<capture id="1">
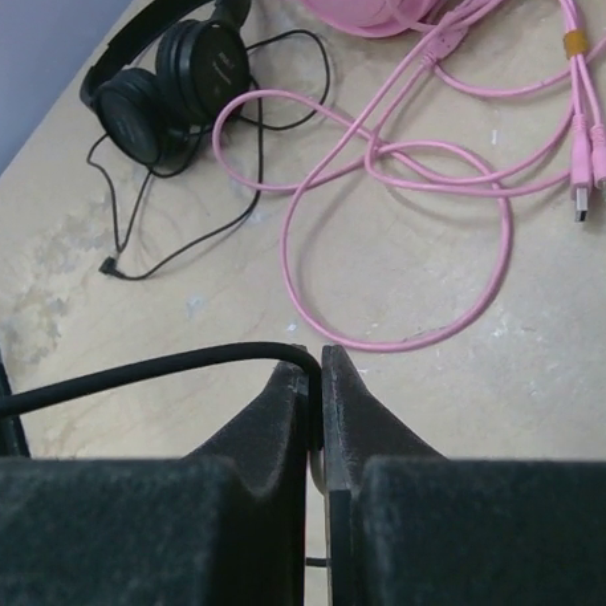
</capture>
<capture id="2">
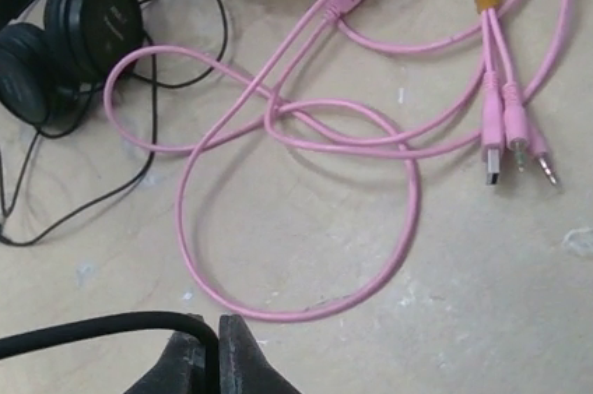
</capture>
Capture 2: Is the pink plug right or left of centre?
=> right
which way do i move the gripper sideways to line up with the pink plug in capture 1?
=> right
